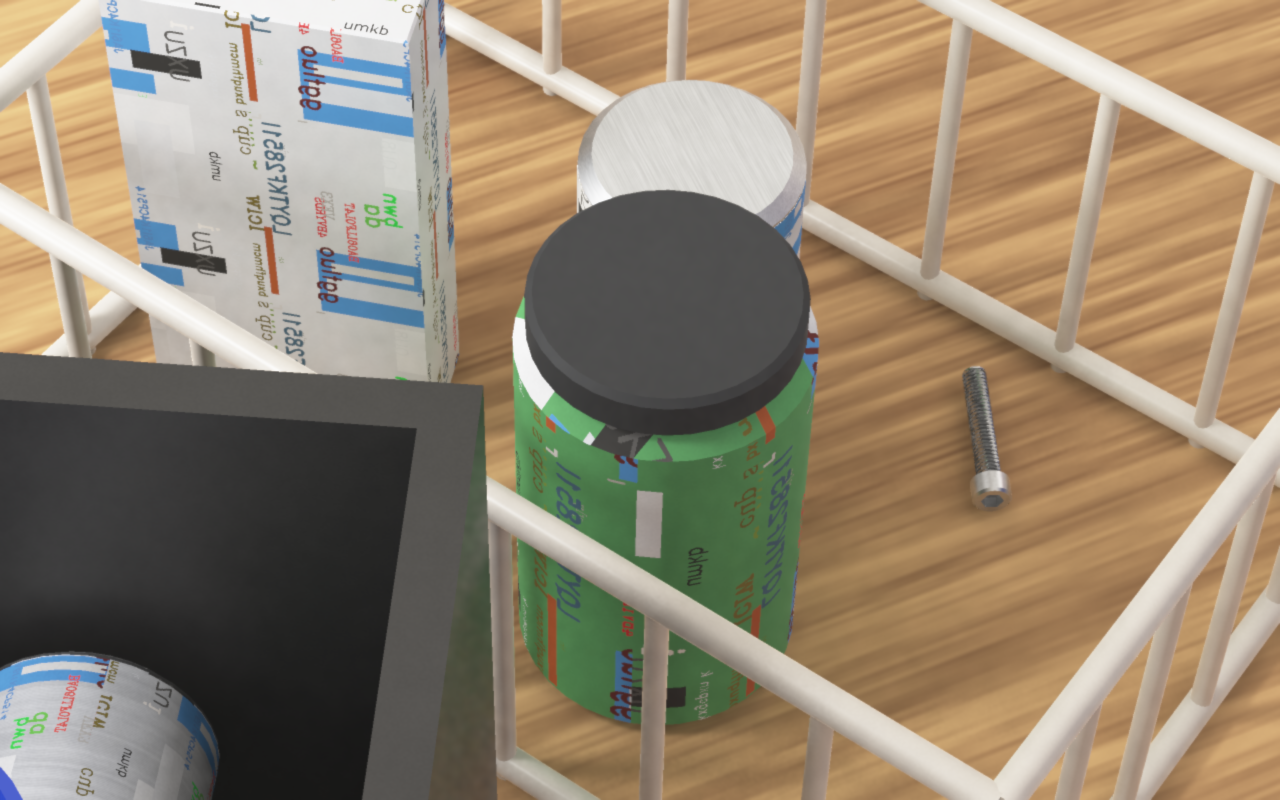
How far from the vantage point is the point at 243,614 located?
0.809 metres

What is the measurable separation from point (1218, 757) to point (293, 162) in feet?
1.051

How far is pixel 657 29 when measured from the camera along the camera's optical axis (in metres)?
1.131

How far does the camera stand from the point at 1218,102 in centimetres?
111.4

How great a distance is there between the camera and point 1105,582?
38.93 inches

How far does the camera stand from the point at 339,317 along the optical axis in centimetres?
97.6

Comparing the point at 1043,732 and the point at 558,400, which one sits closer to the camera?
the point at 1043,732

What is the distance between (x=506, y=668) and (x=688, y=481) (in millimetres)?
84

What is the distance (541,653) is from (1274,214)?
0.307m

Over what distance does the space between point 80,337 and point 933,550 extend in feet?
0.877

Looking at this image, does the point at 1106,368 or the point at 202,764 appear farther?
the point at 1106,368

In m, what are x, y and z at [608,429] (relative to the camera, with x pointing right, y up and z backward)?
(-0.008, -0.008, -0.848)

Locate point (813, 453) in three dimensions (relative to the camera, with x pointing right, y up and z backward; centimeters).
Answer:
(5.4, -1.7, -101.7)

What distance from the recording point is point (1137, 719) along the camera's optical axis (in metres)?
0.889

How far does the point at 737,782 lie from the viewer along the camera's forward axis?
0.943 meters

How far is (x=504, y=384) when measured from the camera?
1032 millimetres

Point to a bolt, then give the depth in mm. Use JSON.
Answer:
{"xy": [984, 444], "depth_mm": 1009}

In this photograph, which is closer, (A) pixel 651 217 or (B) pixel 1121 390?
(A) pixel 651 217
